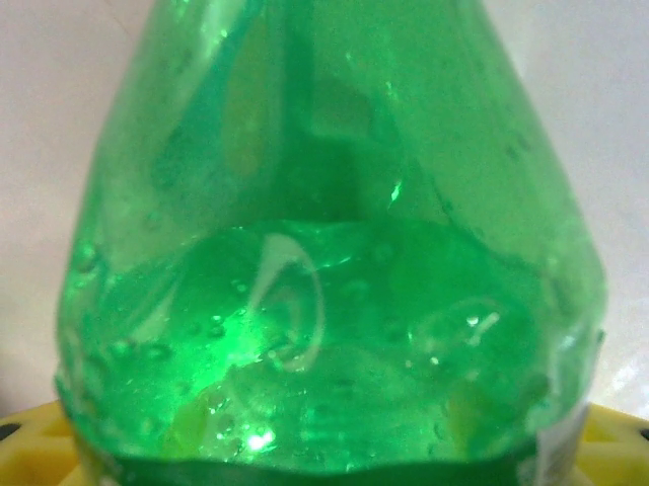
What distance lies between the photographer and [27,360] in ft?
0.367

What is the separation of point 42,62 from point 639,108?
125 mm

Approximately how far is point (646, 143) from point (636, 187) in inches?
0.41

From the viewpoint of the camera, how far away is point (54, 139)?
3.46 inches

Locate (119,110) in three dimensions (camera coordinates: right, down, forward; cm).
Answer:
(-6.5, -4.2, 12.6)

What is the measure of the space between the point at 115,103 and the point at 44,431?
0.097 metres

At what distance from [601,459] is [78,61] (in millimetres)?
117

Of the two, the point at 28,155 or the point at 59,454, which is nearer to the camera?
the point at 59,454

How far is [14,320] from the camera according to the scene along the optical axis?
10.7cm

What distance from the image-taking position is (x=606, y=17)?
0.259ft

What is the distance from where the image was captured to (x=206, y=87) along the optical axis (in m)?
0.132

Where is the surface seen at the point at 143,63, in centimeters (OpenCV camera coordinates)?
(-5.4, -5.5, 12.0)

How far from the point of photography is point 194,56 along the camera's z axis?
0.125m

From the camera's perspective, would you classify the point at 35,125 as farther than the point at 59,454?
Yes

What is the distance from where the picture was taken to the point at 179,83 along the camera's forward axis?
12.9 cm

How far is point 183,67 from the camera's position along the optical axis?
126 mm
